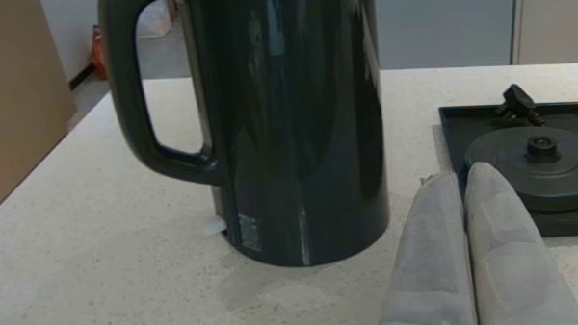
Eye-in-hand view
Query: Can you tell how far the kettle at column 279, row 85 is from the camera? Roughly is fine.
Result: Its depth is about 43 cm.
Query: quick q: point column 166, row 113 farther from cam than point column 89, row 301?
Result: Yes.
Query: Point column 318, row 118: less than 74 cm from camera?
Result: Yes.
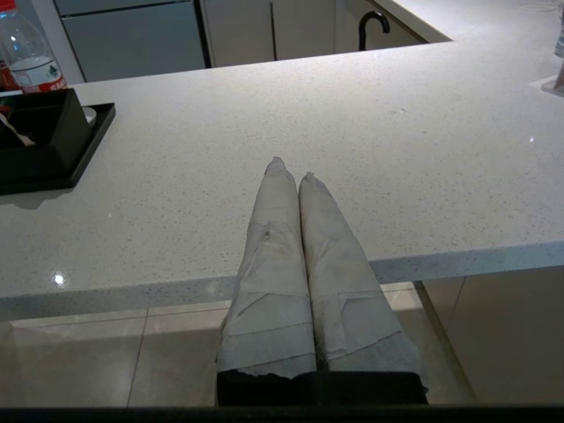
Query: Can you tell how far the pale sachet at column 29, row 142 is from the camera? Roughly is fine.
Result: Its depth is about 47 cm.
Query: quick q: point column 141, row 116 farther from cam than point column 89, row 137?
Result: Yes.
Query: Point column 530, row 204: less than 20 cm from camera?
Result: No.
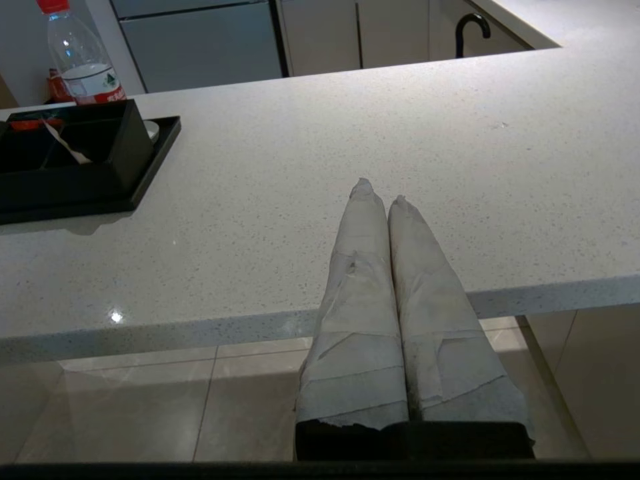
Query: Can you tell how far point column 473, row 41 is from the camera? Roughly is fine.
Result: Its depth is about 111 cm.
Query: quick q: point column 632, row 223 farther from cam than the whitish sachet at column 64, row 143?
Result: No.
Query: Point column 291, row 293: less than 20 cm from camera?
Result: No.
